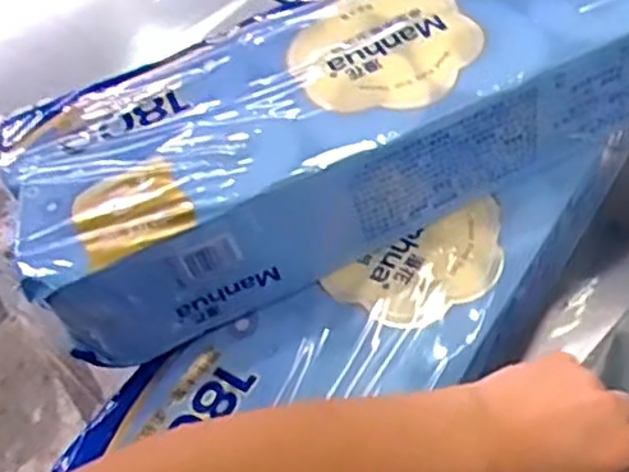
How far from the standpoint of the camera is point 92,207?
529 millimetres

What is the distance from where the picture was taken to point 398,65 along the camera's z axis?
1.840ft

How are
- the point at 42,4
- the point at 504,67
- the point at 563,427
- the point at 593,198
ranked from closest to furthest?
the point at 563,427 → the point at 504,67 → the point at 593,198 → the point at 42,4

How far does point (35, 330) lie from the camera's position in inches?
27.91

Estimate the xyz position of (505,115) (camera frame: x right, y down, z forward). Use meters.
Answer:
(0.138, -0.087, 0.542)

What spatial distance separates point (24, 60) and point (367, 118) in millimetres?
608

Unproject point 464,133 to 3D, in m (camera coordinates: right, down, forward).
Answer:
(0.107, -0.073, 0.538)

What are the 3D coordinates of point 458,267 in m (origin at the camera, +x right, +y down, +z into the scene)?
(0.107, 0.024, 0.566)

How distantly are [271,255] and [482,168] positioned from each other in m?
0.171

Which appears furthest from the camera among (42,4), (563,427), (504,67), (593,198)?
(42,4)

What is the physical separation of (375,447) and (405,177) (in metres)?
0.229

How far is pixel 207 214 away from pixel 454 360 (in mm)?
196

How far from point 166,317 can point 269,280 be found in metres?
0.072

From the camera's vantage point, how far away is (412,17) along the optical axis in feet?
1.919

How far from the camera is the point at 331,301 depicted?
0.567 m

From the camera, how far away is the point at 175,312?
0.547 meters

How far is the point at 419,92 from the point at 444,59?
37 mm

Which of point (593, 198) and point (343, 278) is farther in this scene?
point (593, 198)

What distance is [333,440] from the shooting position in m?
0.352

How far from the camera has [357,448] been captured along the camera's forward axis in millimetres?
359

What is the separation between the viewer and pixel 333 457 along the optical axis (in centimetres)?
34.9

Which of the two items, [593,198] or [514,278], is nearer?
[514,278]

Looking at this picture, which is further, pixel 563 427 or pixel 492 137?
pixel 492 137
